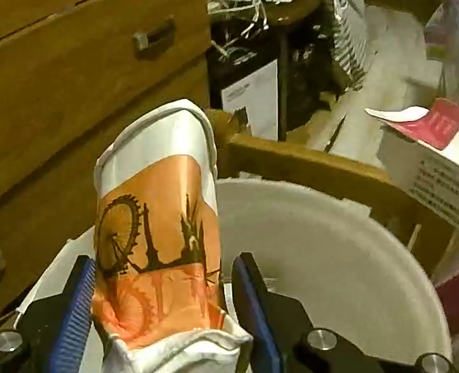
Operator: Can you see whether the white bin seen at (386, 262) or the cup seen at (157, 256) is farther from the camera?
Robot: white bin
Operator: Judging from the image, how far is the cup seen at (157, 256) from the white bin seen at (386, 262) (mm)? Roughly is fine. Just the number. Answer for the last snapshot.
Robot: 186
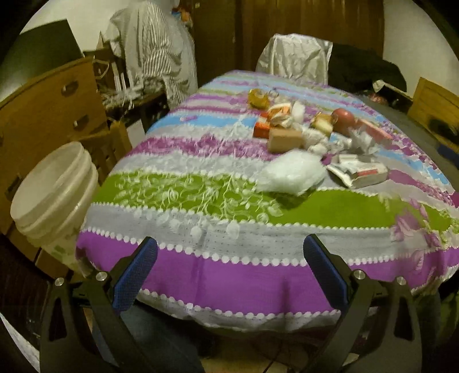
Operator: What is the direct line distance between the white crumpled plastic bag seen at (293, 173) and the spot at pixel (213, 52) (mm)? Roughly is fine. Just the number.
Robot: 2619
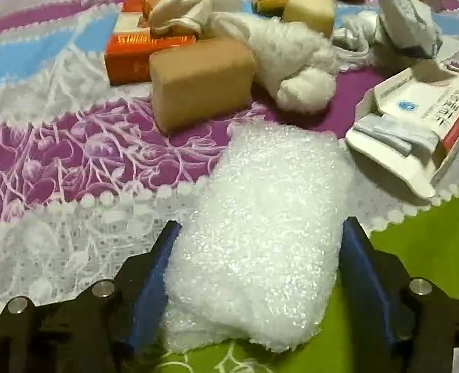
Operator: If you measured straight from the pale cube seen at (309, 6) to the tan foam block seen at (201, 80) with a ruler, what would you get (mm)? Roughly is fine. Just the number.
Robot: 86
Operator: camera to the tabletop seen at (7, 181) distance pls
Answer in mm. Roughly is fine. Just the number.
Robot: 129
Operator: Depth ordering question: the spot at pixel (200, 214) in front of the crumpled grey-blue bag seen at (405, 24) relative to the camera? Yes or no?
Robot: yes
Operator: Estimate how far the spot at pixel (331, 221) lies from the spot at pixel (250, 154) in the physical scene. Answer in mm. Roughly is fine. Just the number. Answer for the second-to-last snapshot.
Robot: 146
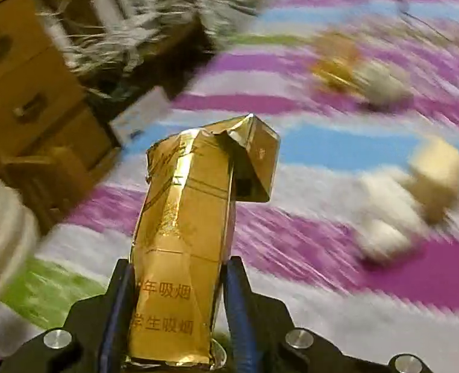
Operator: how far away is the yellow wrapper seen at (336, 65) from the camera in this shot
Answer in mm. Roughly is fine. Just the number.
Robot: 392
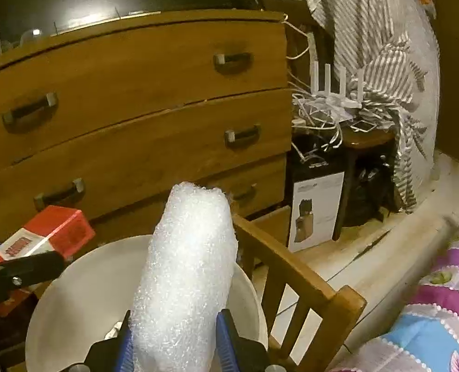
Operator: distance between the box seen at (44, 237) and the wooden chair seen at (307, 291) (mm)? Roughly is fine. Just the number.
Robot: 257
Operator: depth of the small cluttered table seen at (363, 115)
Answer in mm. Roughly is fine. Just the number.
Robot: 1051
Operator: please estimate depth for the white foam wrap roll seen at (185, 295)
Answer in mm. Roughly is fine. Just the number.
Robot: 111
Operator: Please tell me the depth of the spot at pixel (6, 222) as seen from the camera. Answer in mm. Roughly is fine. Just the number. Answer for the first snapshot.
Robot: 467
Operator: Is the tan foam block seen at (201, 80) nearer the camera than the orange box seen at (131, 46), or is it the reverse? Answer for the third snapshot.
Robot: tan foam block
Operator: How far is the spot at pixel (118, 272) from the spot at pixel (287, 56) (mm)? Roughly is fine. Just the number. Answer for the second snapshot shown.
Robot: 1753
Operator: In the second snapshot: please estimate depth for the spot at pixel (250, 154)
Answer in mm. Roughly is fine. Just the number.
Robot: 253
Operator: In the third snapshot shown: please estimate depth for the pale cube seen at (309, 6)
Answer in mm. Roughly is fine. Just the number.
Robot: 160
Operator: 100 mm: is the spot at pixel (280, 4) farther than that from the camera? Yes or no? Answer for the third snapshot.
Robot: yes
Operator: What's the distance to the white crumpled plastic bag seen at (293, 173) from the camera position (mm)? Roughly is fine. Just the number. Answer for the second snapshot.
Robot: 189
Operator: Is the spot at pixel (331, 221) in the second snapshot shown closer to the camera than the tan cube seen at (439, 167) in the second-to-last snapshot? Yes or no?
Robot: yes
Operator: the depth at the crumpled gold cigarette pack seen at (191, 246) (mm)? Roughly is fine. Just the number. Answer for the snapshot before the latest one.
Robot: 109
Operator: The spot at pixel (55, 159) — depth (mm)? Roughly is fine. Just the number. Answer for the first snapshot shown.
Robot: 515
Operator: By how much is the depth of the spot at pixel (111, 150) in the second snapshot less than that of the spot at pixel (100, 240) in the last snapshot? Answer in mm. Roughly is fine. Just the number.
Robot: 233
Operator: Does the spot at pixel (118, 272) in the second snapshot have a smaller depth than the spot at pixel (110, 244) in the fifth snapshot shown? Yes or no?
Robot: yes
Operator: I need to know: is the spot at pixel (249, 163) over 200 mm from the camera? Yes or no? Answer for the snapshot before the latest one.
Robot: no
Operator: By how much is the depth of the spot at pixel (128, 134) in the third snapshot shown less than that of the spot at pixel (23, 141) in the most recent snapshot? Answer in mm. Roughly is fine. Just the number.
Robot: 262
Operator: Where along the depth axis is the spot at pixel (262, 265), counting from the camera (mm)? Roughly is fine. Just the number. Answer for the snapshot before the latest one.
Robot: 251
